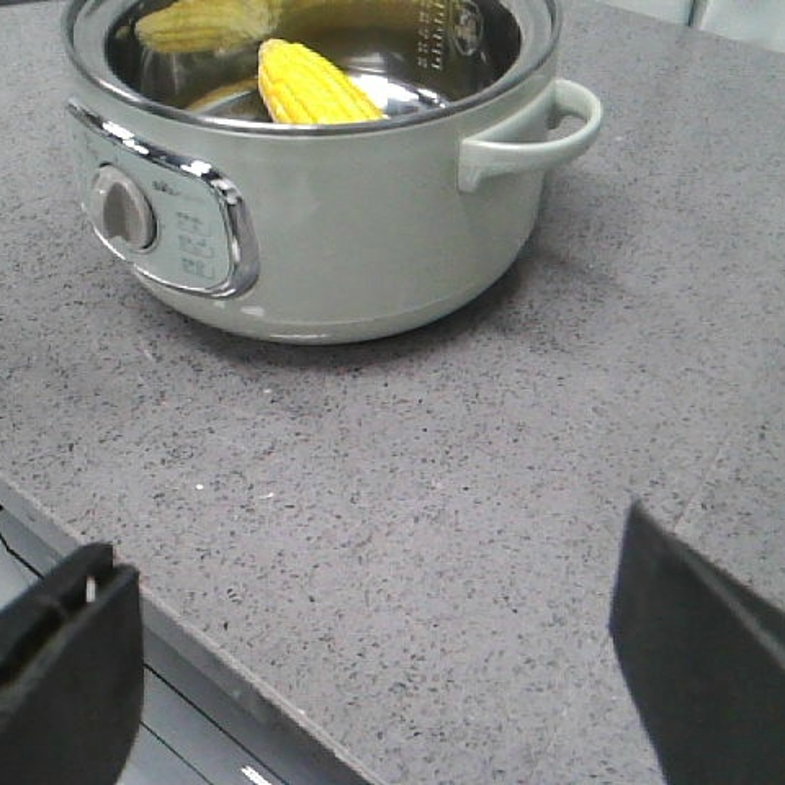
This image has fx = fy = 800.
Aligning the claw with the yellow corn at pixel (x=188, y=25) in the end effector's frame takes 101 millimeters left and 94 millimeters up.
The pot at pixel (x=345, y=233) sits 248 millimeters from the gripper's fingertips.
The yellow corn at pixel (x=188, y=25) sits 425 millimeters from the gripper's fingertips.
